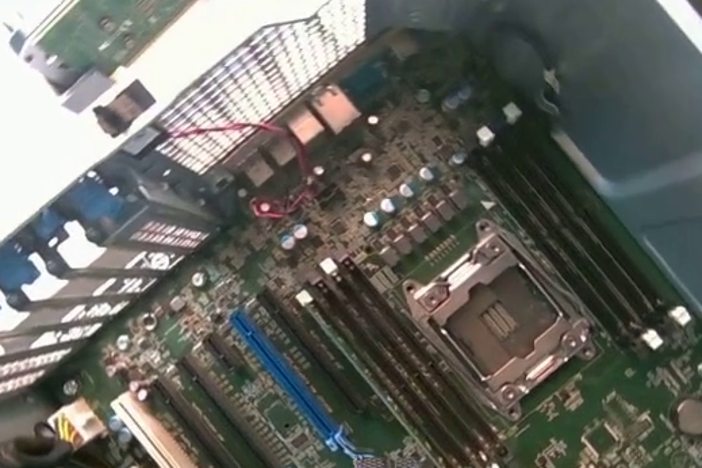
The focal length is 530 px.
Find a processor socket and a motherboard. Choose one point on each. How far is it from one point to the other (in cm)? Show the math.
Processor socket: at (503, 318), depth ≈ 31.0 cm
Motherboard: at (455, 314), depth ≈ 30.9 cm
Gap in the image plane ≈ 2.9 cm
Depth gap = 31.0 − 30.9 = 0.1 cm
Straight-line distance = √(gap in the image plane² + depth gap²) = √(2.9² + 0.1²) = 2.9 cm
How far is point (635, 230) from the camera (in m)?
0.305
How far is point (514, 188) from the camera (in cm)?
31.2
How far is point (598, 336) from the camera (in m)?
0.310
